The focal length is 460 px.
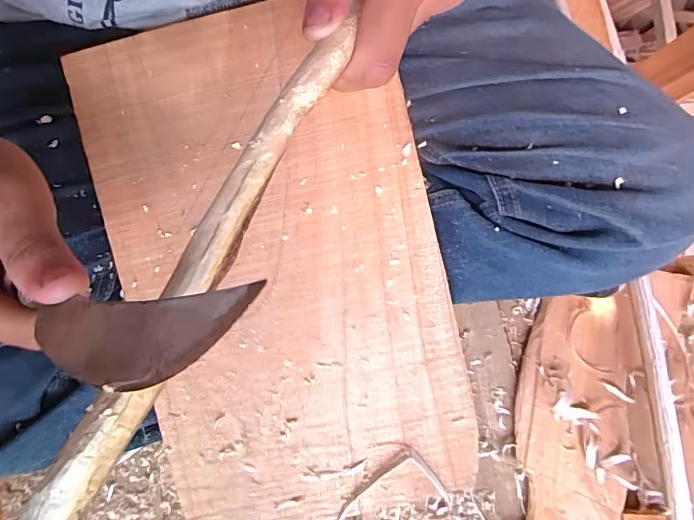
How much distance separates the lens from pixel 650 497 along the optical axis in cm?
46.7

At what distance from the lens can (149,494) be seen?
0.432 m

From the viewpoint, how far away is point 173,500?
436 mm

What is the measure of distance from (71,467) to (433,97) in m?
0.270

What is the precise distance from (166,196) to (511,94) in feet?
0.727

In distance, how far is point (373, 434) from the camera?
0.995 ft

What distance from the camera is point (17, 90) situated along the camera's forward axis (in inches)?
11.24

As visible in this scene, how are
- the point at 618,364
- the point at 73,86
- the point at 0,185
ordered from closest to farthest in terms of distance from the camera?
the point at 0,185 < the point at 73,86 < the point at 618,364

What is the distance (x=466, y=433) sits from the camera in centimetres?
30.8

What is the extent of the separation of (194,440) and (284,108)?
0.232 metres

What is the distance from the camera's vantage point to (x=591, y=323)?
47.8 centimetres

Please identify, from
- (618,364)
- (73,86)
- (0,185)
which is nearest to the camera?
(0,185)

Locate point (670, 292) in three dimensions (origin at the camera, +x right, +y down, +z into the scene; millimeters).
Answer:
(315, 29, 488)

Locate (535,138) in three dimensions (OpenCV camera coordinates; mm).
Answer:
(109, -72, 274)

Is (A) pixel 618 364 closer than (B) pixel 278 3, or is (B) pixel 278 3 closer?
(B) pixel 278 3

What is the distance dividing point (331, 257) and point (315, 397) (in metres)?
0.090

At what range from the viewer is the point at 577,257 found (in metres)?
0.282

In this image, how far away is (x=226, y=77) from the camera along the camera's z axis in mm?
268

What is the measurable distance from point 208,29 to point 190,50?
1.7cm

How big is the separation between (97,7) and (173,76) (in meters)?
0.061

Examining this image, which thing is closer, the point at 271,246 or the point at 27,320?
the point at 27,320

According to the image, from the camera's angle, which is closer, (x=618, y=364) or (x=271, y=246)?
(x=271, y=246)

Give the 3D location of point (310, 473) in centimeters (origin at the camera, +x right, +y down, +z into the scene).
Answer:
(-2.5, 13.5, 30.1)
